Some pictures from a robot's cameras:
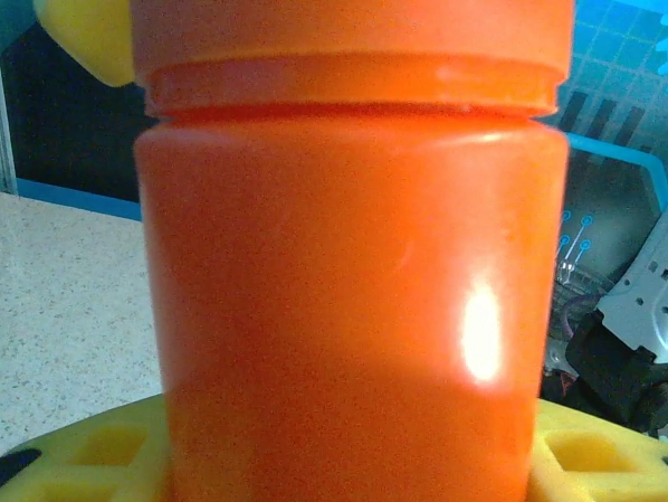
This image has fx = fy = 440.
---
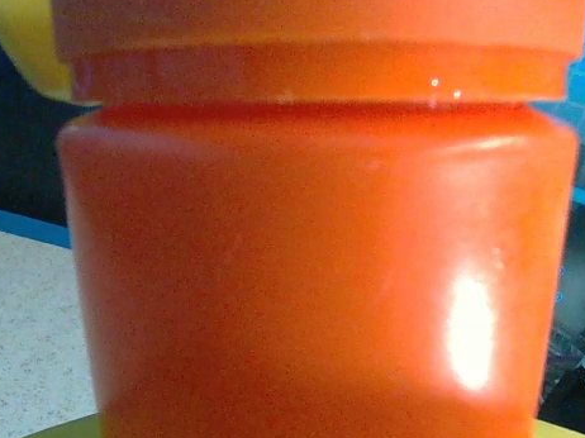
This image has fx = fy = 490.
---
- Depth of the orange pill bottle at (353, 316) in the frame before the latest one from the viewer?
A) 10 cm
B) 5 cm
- B)
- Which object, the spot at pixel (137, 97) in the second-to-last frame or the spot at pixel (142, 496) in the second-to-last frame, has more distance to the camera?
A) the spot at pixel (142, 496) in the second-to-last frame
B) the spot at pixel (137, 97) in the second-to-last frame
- B)
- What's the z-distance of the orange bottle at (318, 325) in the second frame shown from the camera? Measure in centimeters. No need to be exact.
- 5 cm
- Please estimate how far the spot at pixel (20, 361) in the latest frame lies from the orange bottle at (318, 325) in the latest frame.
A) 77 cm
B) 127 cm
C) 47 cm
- C)
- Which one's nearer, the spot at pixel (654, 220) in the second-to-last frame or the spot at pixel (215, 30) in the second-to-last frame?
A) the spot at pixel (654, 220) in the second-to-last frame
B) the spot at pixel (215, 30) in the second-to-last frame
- B)
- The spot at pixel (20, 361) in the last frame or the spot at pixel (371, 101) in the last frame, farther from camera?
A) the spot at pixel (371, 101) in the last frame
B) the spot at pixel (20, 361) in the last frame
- B)
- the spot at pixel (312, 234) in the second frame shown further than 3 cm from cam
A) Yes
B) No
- A)
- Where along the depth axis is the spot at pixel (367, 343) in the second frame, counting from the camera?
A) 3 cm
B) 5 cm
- B)
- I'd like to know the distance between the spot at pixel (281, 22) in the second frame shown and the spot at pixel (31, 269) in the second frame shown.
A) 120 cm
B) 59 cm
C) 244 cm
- B)
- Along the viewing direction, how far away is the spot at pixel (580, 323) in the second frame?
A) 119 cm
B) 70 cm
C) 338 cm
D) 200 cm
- B)
